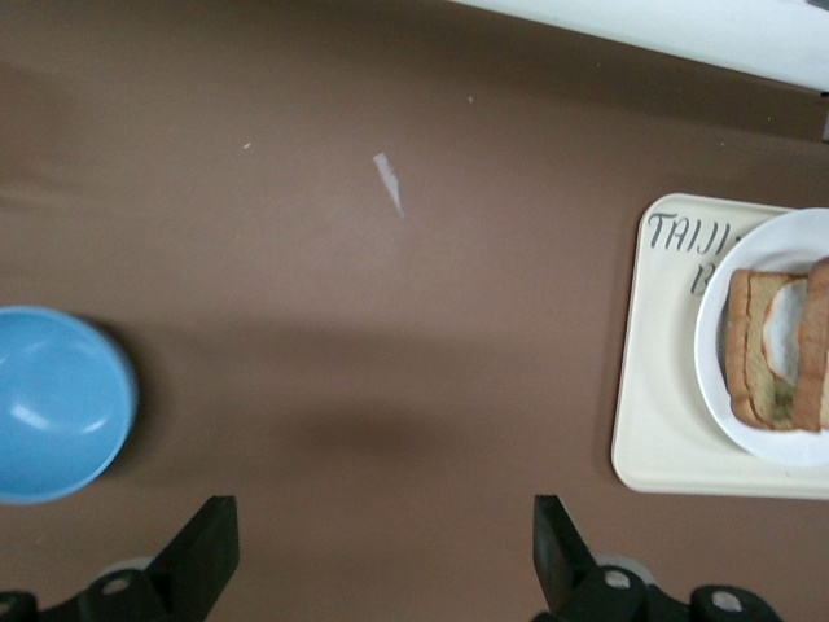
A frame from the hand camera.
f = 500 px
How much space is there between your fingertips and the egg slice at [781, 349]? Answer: 41.5 cm.
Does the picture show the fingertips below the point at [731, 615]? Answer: No.
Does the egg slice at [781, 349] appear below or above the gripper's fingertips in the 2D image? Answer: Above.
